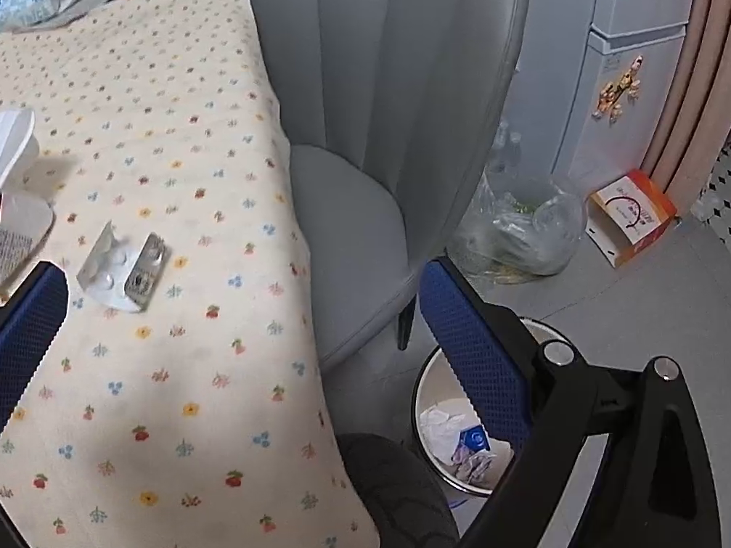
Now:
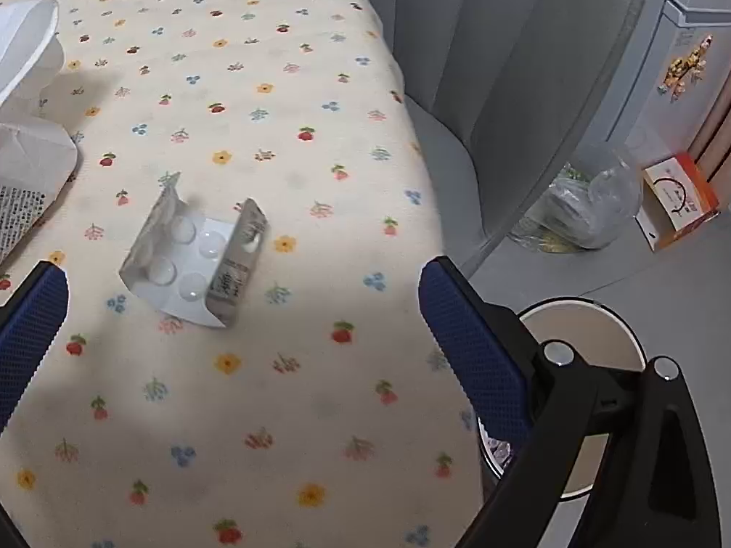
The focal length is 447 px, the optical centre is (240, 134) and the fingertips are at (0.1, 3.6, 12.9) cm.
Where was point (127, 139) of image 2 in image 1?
[84, 204]
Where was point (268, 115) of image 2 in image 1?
[177, 182]
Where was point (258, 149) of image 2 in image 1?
[168, 205]
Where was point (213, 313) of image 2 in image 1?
[134, 302]
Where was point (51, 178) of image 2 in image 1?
[36, 229]
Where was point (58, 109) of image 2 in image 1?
[37, 184]
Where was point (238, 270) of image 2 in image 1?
[147, 275]
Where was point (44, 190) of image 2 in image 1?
[32, 236]
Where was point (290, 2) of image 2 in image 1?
[202, 97]
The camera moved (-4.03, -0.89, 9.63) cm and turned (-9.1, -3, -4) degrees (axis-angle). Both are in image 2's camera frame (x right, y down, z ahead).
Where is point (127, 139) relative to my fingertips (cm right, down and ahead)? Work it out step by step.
Match in image 1: (84, 204)
Lens distortion: too large to triangulate
Depth ≈ 20.6 cm
Right of the camera = (x − centre x) × depth ÷ focal length = (127 − 240) × 20.6 ÷ 447 = -5.2 cm
Down from the camera = (y − centre y) × depth ÷ focal length = (139 − 134) × 20.6 ÷ 447 = 0.2 cm
Offset = (right, down, depth) − fingertips = (-5.2, 0.2, 20.6) − (0.1, 3.6, 12.9) = (-5.3, -3.4, 7.7) cm
Between the fingers? no
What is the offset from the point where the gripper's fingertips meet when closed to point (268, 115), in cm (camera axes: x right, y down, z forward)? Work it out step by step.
Match in image 1: (177, 182)
Lens distortion: small
Corrected for the turn = (177, 182) rotated by (9.1, 3, 4) degrees = (200, 107)
Disparity in x = 200 − 268 = -68 px
Pixels from centre = 200 − 240 = -40 px
Depth = (focal length × move right − pixels from centre × move ahead) ÷ disparity = (447 × (-4.03) − (-40) × 9.63) ÷ (-68) = (-1801.41 − (-385.2)) ÷ (-68) = -1416.21 ÷ (-68) = 20.8 cm
Right of the camera = (x − centre x) × depth ÷ focal length = (268 − 240) × 20.8 ÷ 447 = 1.3 cm
Down from the camera = (y − centre y) × depth ÷ focal length = (115 − 134) × 20.8 ÷ 447 = -0.9 cm
Offset = (right, down, depth) − fingertips = (1.3, -0.9, 20.8) − (0.1, 3.6, 12.9) = (1.2, -4.5, 7.9) cm
Between the fingers? no
